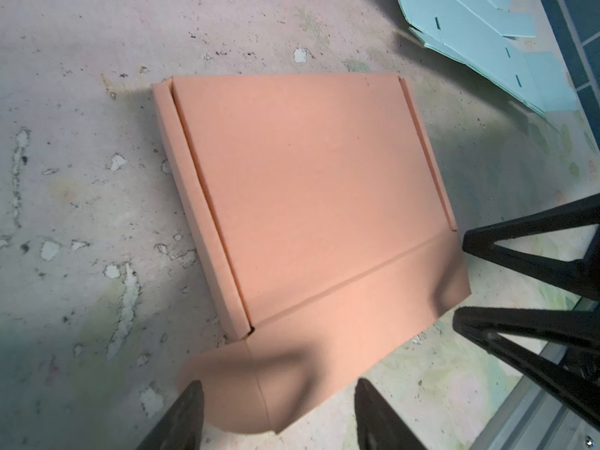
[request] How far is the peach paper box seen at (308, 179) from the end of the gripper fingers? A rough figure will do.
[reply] 3 in
